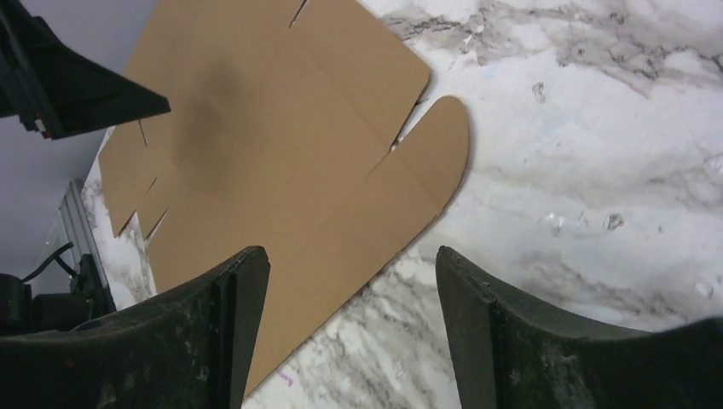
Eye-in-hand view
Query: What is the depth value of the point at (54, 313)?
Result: 47 cm
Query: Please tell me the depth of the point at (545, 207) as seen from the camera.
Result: 19 cm
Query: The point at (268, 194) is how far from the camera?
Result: 33 cm
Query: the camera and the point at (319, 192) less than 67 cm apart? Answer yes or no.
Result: Yes
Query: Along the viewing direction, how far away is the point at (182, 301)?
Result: 9 cm
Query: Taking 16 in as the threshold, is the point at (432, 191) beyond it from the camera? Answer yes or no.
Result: No
